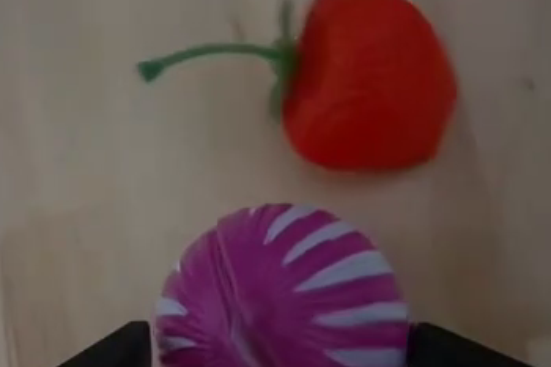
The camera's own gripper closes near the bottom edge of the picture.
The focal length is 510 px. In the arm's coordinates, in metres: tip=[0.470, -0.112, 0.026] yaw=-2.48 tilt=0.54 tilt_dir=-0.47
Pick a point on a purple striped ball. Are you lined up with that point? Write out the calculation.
Purple striped ball: at (282, 331)
Going straight down, the gripper lands at: (280, 350)
Gap right in the picture ≈ 0.002 m
Gap up in the picture ≈ 0.003 m
Picture right, in the arm's axes = (cos(yaw), sin(yaw)) = (cos(-2.48), sin(-2.48)) = (-0.789, -0.614)
Picture up, in the arm's axes = (-sin(yaw), cos(yaw)) = (0.614, -0.789)
Move = gap right × picture right + gap up × picture up = 0.002 × (-0.789, -0.614) + 0.003 × (0.614, -0.789) = (0.000, -0.004) m
New position = tip + move = (0.470, -0.112) + (0.000, -0.004) = (0.470, -0.116) m
Distance to move = √(0.000² + (-0.004)²) = 0.004 m
Lined up (within 0.02 m)? 0.004 < 0.02, so yes
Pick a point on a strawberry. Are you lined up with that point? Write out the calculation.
Strawberry: at (369, 76)
Going straight down, the gripper lands at: (280, 350)
Gap right in the picture ≈ 0.020 m
Gap up in the picture ≈ 0.054 m
Picture right, in the arm's axes = (cos(yaw), sin(yaw)) = (cos(-2.48), sin(-2.48)) = (-0.789, -0.614)
Picture up, in the arm's axes = (-sin(yaw), cos(yaw)) = (0.614, -0.789)
Move = gap right × picture right + gap up × picture up = 0.020 × (-0.789, -0.614) + 0.054 × (0.614, -0.789) = (0.017, -0.055) m
New position = tip + move = (0.470, -0.112) + (0.017, -0.055) = (0.487, -0.167) m
Distance to move = √(0.017² + (-0.055)²) = 0.058 m
Lined up (within 0.02 m)? 0.058 ≥ 0.02, so no
